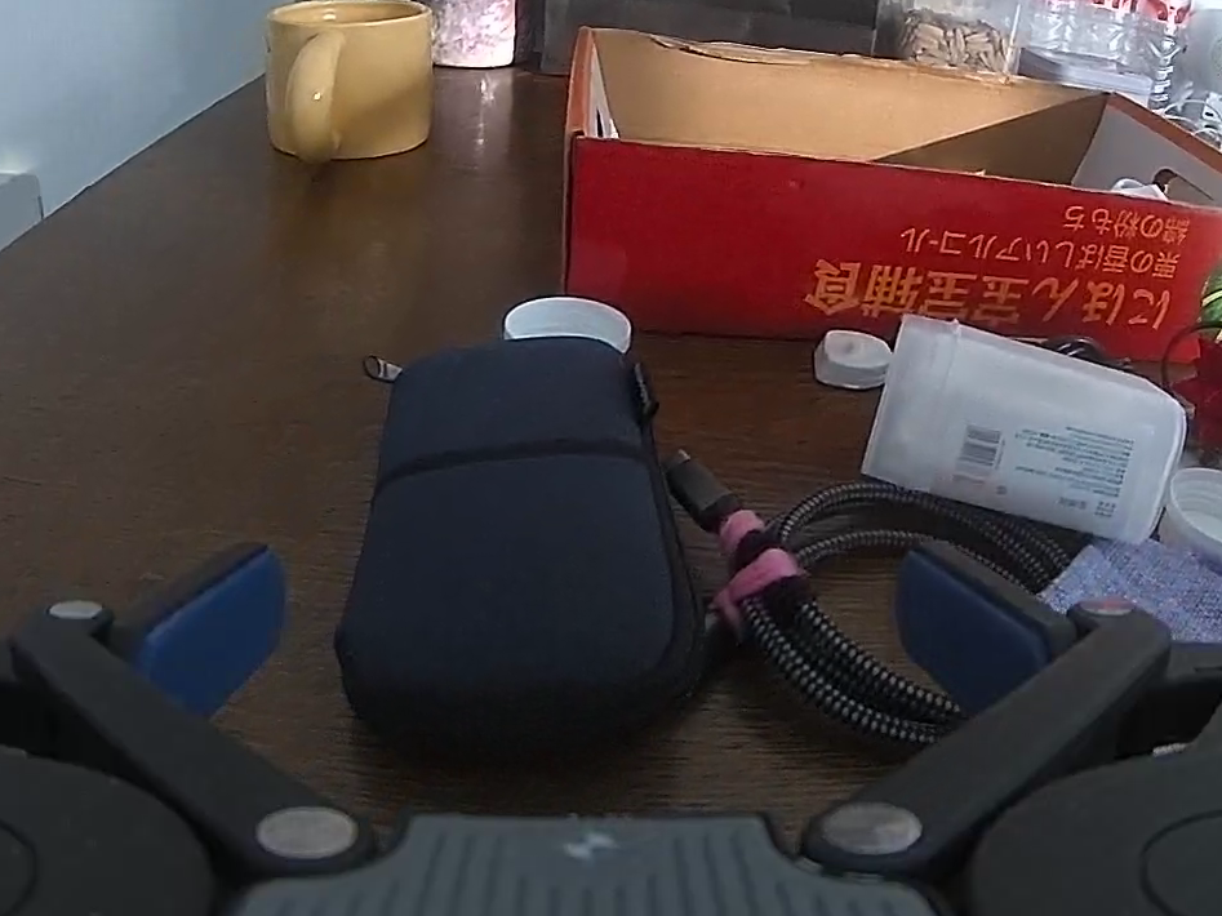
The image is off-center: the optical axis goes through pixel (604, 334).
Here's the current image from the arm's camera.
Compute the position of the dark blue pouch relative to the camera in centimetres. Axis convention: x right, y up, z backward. (-1.5, -4.4, -20.1)
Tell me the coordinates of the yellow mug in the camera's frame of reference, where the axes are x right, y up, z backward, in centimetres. (-12.8, 12.4, -48.6)
